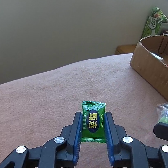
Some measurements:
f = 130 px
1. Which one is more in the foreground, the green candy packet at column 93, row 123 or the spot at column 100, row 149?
The green candy packet at column 93, row 123
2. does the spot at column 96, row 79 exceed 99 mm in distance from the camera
Yes
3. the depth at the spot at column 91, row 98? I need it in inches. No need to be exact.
About 8 in
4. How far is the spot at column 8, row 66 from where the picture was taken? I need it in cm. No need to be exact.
About 55 cm
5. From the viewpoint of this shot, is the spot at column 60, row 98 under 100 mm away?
No
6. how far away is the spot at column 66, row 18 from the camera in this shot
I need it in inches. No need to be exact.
About 21 in
